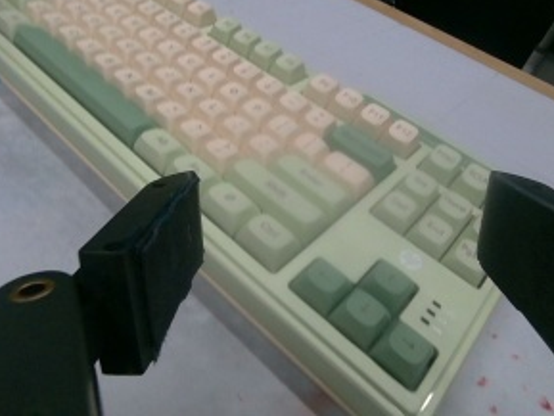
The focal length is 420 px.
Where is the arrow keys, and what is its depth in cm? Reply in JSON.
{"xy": [367, 317], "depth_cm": 14.9}
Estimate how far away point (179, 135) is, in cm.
20.5
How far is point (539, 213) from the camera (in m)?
0.082
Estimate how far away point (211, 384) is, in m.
0.150
